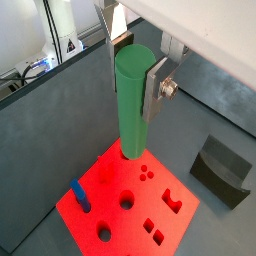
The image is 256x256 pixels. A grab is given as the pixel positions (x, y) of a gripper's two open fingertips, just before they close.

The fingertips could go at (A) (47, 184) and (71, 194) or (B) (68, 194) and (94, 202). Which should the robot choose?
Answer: B

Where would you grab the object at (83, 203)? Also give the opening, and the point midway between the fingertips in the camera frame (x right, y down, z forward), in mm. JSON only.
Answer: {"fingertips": [[73, 205], [88, 189]], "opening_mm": 38, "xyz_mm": [-93, 109, 332]}

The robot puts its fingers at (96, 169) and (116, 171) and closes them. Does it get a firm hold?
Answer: Yes

